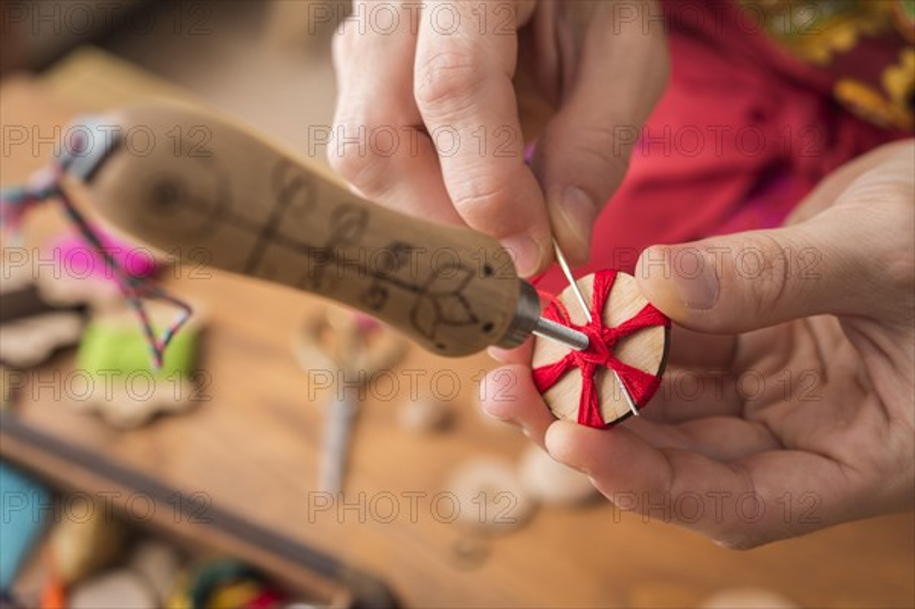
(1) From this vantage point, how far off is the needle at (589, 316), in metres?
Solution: 0.236 m from the camera.
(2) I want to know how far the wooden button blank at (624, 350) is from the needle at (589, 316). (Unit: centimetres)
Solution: roughly 0.9 cm
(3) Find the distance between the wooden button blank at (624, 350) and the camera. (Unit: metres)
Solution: About 0.231 m.
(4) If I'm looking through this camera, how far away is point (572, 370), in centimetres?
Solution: Depth: 23.7 cm.
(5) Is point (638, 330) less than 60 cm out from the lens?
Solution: yes
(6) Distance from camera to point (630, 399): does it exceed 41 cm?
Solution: no
